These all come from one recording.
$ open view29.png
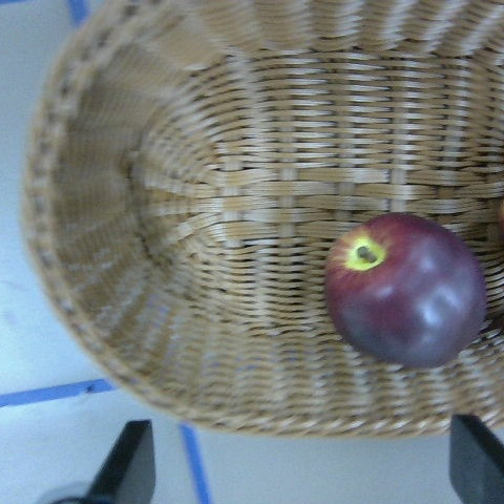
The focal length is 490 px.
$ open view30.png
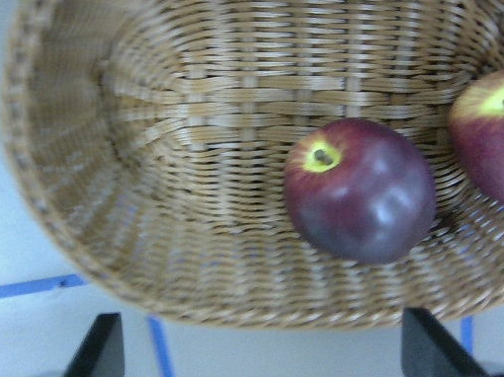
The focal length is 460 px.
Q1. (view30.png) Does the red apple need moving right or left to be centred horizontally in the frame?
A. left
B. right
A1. A. left

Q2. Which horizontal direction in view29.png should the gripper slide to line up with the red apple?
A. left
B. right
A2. B. right

